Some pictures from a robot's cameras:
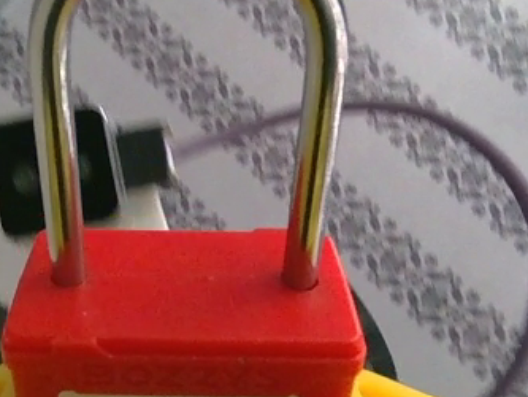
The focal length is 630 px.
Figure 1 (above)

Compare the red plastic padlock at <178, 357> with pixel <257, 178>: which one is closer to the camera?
red plastic padlock at <178, 357>
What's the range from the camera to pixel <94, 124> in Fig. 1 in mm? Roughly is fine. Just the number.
207
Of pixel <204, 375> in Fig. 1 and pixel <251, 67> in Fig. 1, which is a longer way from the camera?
pixel <251, 67> in Fig. 1
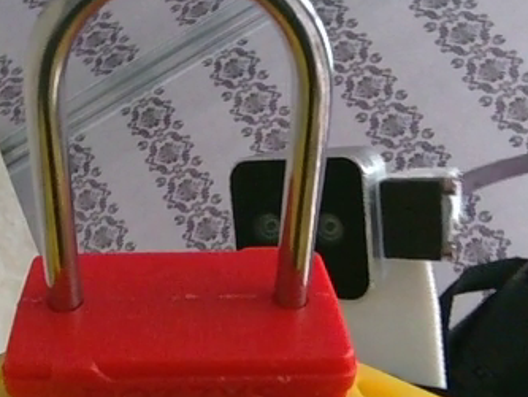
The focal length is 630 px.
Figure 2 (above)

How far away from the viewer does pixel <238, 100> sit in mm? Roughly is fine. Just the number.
846
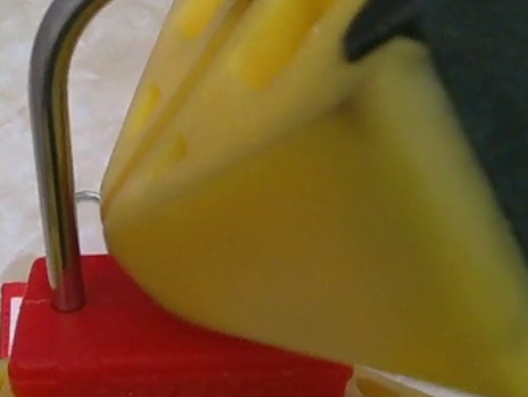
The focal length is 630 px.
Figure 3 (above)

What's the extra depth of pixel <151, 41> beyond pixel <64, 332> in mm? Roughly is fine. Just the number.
348
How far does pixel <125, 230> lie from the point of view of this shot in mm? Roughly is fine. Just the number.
58
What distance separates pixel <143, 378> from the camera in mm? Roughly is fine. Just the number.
68
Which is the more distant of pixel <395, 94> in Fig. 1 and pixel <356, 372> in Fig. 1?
pixel <395, 94> in Fig. 1
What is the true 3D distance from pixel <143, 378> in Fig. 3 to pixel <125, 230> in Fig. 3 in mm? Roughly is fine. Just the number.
19
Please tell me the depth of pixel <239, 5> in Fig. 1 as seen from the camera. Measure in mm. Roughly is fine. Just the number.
765
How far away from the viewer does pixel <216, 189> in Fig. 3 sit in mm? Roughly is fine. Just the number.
48
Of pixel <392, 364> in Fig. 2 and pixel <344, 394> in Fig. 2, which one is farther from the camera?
pixel <392, 364> in Fig. 2
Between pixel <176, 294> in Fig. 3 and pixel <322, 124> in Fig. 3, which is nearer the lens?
pixel <322, 124> in Fig. 3
